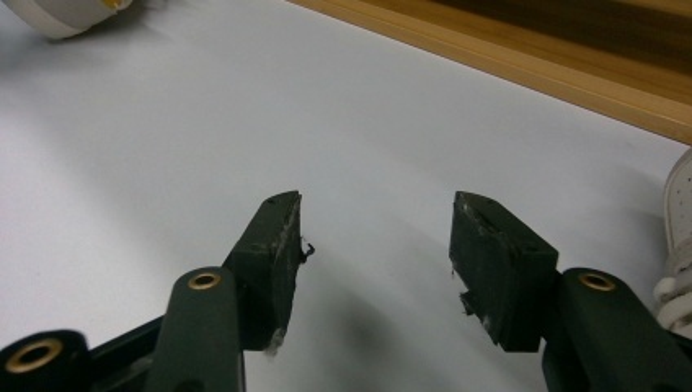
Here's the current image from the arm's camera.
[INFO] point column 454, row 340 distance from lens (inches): 4.8
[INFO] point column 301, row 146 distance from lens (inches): 7.4
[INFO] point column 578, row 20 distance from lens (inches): 10.4
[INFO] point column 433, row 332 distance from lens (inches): 4.9
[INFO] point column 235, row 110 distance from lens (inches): 8.2
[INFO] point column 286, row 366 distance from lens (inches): 4.7
